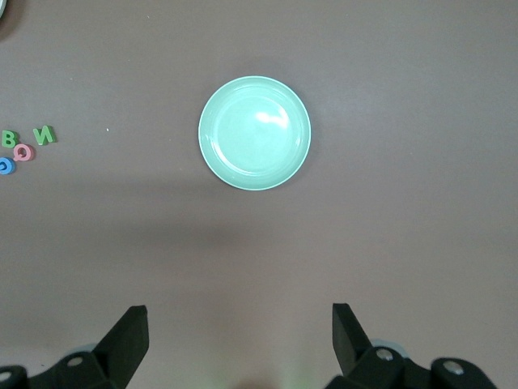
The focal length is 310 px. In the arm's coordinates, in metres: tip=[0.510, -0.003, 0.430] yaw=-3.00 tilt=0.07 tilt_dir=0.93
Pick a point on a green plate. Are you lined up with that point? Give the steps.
Green plate: pixel (256, 134)
Where the gripper would land: (264, 190)
Error right in the image: about -0.014 m
Error up in the image: about 0.102 m
Image right, in the arm's axes = (cos(yaw), sin(yaw)) = (cos(-3.00), sin(-3.00)) = (-0.990, -0.141)
Image up, in the arm's axes = (-sin(yaw), cos(yaw)) = (0.141, -0.990)
Move = error right * image right + error up * image up = -0.014 * (-0.990, -0.141) + 0.102 * (0.141, -0.990) = (0.028, -0.099) m
Target = tip + move = (0.510, -0.003) + (0.028, -0.099) = (0.538, -0.102) m
Length of the move = sqrt(0.028^2 + (-0.099)^2) = 0.103 m
Lined up (within 0.02 m)? 0.103 >= 0.02, so no
